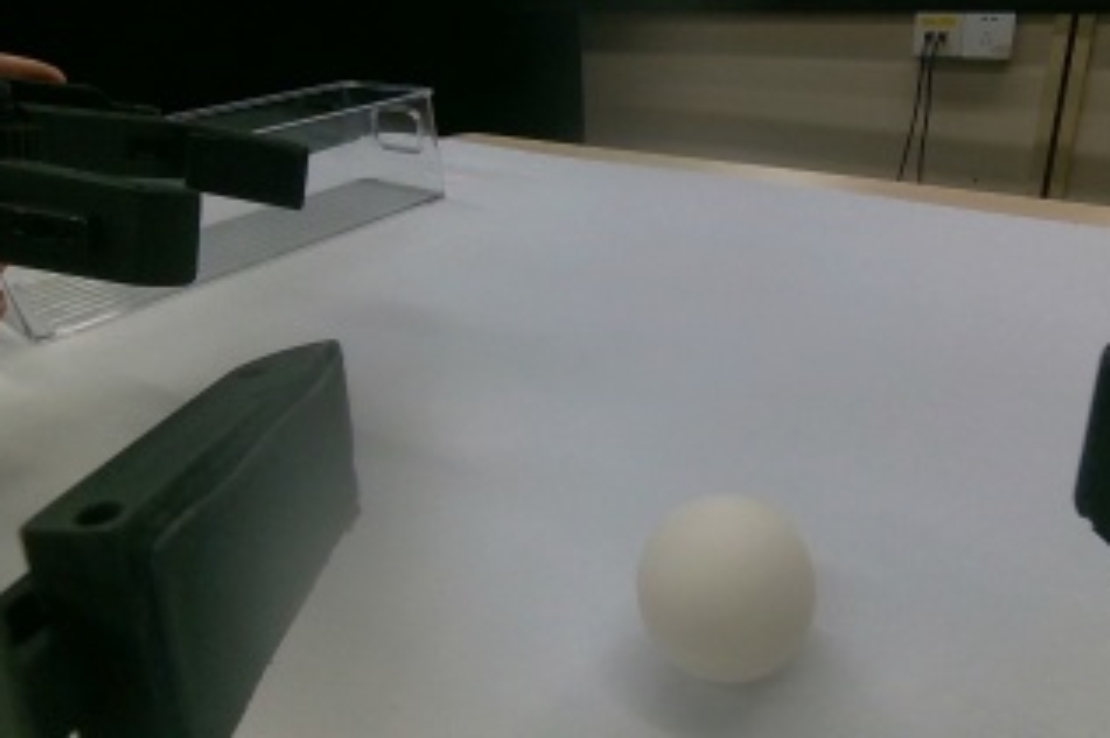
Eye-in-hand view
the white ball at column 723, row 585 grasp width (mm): 37
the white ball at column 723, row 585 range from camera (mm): 154
